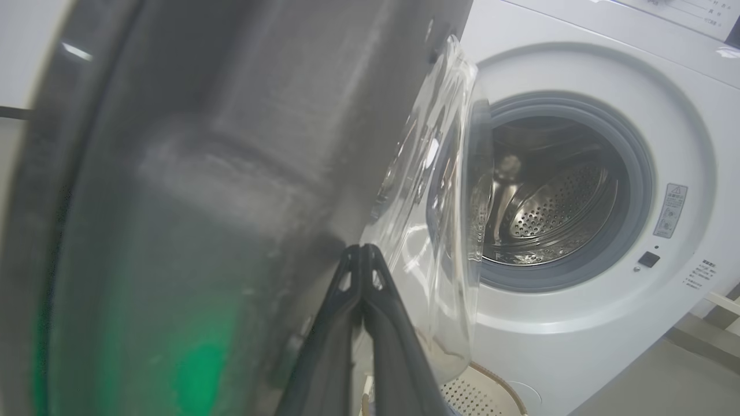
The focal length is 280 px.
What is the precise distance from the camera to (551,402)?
521mm

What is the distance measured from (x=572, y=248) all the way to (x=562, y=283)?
0.195ft

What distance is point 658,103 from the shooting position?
1.114 ft

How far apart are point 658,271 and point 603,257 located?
0.245 ft

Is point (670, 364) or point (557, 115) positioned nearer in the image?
point (557, 115)

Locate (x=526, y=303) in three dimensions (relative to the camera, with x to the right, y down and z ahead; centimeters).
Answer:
(27.3, 17.4, 49.3)

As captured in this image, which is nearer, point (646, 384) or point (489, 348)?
point (489, 348)

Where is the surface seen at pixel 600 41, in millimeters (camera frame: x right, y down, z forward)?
(279, -196, 331)

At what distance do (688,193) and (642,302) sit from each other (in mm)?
173

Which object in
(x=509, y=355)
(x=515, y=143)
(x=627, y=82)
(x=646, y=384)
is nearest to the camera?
(x=627, y=82)

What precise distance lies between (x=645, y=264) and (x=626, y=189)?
12.3 cm

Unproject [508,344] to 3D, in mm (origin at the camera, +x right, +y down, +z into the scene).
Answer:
(251, 255, 512)

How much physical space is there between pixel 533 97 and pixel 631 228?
238mm

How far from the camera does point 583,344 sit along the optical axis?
0.463 m

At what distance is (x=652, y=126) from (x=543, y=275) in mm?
262

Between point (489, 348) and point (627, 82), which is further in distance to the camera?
point (489, 348)

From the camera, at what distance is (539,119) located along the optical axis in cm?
39.7

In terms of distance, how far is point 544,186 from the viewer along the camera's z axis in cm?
44.8

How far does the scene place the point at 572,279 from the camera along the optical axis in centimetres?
45.1

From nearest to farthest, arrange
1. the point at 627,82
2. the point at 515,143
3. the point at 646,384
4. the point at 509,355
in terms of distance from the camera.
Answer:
the point at 627,82, the point at 515,143, the point at 509,355, the point at 646,384

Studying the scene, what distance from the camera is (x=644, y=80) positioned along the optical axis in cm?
33.4

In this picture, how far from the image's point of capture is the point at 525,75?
1.227ft

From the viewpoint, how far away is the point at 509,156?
0.448 metres
